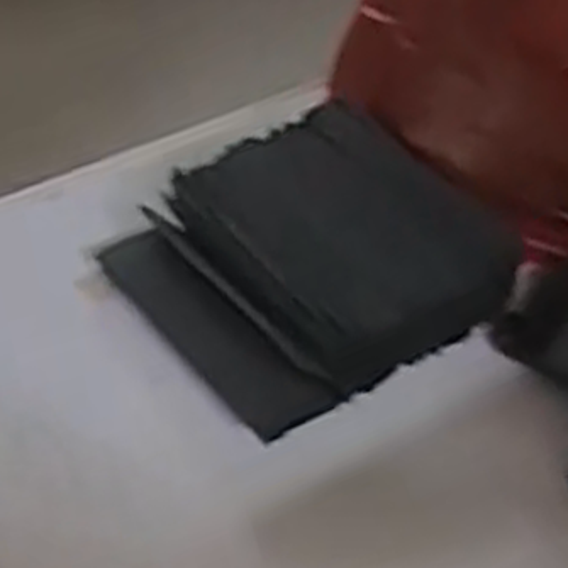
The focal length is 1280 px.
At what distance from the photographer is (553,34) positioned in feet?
2.10

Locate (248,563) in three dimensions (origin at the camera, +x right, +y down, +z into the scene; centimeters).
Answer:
(-1.6, 12.8, 57.9)

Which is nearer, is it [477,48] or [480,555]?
[480,555]

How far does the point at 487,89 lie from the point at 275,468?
0.22 meters

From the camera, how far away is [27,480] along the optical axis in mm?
598

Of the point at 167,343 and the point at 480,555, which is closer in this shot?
the point at 480,555

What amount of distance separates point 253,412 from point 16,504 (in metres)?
0.12

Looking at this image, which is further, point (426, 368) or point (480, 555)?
point (426, 368)

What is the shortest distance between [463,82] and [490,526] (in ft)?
0.78

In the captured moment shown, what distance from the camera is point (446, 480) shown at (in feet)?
1.95

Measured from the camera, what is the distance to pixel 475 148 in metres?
0.68

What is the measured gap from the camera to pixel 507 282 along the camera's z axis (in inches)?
26.51

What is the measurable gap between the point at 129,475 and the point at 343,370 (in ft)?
0.38

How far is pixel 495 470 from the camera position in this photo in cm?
59.6

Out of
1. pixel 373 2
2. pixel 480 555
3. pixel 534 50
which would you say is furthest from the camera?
pixel 373 2

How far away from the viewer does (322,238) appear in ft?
2.17

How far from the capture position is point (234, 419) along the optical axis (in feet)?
2.04

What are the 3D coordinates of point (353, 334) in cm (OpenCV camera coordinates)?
(3.3, 2.5, 61.9)

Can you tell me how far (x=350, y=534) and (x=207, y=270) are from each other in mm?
161

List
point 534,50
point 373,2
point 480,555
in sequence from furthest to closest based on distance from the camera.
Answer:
point 373,2 > point 534,50 > point 480,555

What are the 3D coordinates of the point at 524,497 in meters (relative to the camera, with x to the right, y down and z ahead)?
(0.112, 0.099, 0.592)

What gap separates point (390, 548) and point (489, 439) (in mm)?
72

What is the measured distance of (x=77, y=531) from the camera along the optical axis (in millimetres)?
583
